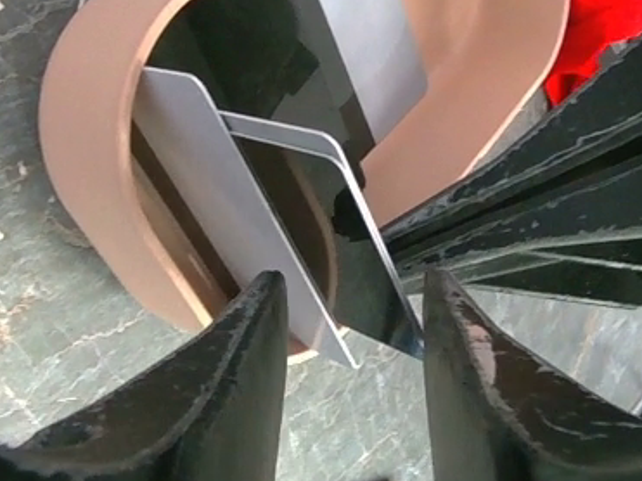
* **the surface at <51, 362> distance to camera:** 0.192 m
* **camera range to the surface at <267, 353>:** 0.123 m
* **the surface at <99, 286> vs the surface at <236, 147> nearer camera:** the surface at <236, 147>
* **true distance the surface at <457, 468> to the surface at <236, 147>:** 0.069 m
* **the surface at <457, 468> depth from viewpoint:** 0.103 m
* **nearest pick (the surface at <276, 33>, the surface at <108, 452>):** the surface at <108, 452>
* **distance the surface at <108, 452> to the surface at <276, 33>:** 0.165 m
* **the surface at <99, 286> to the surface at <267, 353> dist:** 0.090 m
